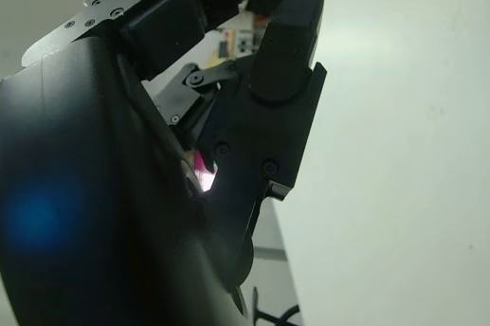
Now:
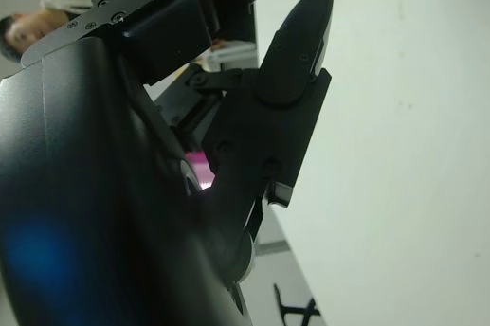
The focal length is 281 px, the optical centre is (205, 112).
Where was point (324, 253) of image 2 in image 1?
[318, 250]
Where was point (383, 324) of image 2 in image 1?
[361, 318]
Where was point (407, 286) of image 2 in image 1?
[395, 280]
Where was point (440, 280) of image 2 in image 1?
[429, 274]
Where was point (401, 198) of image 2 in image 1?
[411, 196]
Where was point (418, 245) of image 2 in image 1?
[416, 241]
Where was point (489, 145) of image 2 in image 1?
out of view
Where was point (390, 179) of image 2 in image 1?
[404, 178]
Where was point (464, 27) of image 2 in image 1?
out of view
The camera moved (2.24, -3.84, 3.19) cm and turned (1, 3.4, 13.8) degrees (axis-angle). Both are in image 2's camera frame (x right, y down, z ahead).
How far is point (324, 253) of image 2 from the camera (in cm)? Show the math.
Same point in image 1: (318, 250)
Lens distortion: small
Corrected for the turn = (318, 250) rotated by (-1, -3.4, -13.8) degrees = (329, 224)
Shift in y = 224 - 253 = -29 px
Pixels from centre = 224 - 112 = 112 px
Depth = (focal length * move down - pixels from centre * move ahead) / shift = (281 * (-3.84) - 112 * 3.19) / (-29) = (-1079.04 - 357.28) / (-29) = -1436.32 / (-29) = 49.5 cm
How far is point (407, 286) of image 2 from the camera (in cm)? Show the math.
Same point in image 1: (395, 280)
Lens distortion: small
Corrected for the turn = (395, 280) rotated by (-1, -3.4, -13.8) degrees = (407, 233)
Shift in y = 233 - 286 = -53 px
Pixels from centre = 233 - 112 = 121 px
Depth = (focal length * move down - pixels from centre * move ahead) / shift = (281 * (-3.84) - 121 * 3.19) / (-53) = (-1079.04 - 385.99) / (-53) = -1465.03 / (-53) = 27.6 cm
